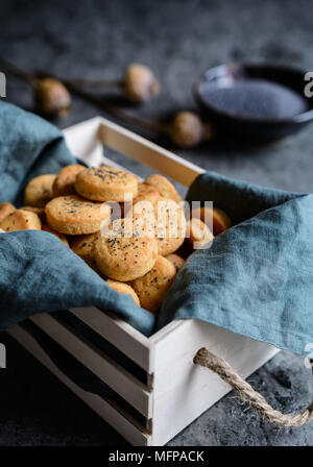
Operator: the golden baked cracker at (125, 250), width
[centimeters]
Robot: Around 4.4 centimeters
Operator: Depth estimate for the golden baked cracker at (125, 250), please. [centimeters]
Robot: Around 61.3 centimeters
